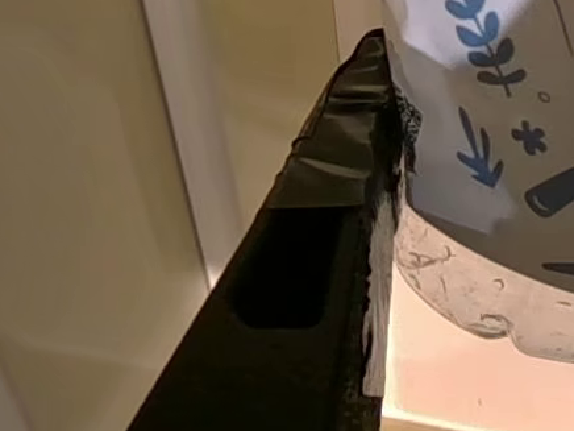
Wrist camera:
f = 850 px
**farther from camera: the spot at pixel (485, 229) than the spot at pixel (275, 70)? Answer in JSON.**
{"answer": false}

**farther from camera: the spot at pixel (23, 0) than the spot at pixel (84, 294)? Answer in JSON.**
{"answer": false}

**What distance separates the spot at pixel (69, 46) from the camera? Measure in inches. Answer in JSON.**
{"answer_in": 6.1}

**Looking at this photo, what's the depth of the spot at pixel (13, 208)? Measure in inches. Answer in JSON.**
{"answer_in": 6.0}

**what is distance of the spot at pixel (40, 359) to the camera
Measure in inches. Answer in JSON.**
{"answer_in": 6.6}

